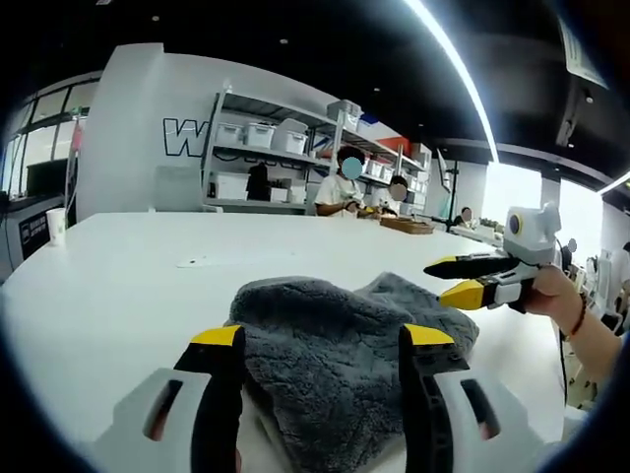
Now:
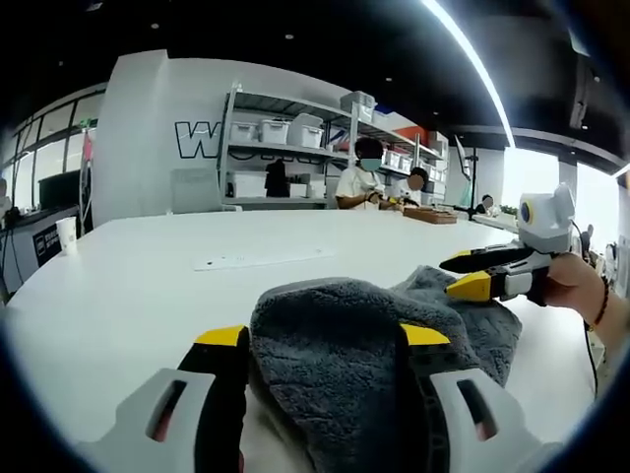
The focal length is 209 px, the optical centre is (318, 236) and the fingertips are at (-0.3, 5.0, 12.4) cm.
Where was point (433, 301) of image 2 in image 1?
[391, 302]
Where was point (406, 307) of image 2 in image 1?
[359, 304]
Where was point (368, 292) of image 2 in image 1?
[327, 289]
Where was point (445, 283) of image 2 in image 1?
[405, 288]
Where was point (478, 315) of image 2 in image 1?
[432, 317]
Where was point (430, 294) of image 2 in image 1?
[389, 297]
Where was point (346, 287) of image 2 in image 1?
[308, 284]
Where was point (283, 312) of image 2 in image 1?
[257, 301]
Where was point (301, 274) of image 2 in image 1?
[274, 272]
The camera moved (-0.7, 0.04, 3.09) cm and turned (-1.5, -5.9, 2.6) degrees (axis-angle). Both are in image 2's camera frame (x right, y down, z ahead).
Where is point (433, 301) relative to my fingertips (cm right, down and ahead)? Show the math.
Same point in image 1: (391, 302)
Lens distortion: too large to triangulate
Estimated depth ≈ 17.6 cm
Right of the camera ≈ 11.3 cm
Down from the camera ≈ 6.4 cm
From the fingertips = (right, down, depth) - fingertips = (11.3, 6.4, 17.6) - (-0.3, 5.0, 12.4) = (11.6, 1.4, 5.2) cm
If I closed now, would that point be between the fingertips? no
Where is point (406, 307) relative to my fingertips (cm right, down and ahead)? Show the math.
Same point in image 1: (359, 304)
Lens distortion: too large to triangulate
Estimated depth ≈ 13.0 cm
Right of the camera ≈ 6.1 cm
Down from the camera ≈ 5.0 cm
From the fingertips = (right, down, depth) - fingertips = (6.1, 5.0, 13.0) - (-0.3, 5.0, 12.4) = (6.4, 0.0, 0.6) cm
If I closed now, would that point be between the fingertips? no
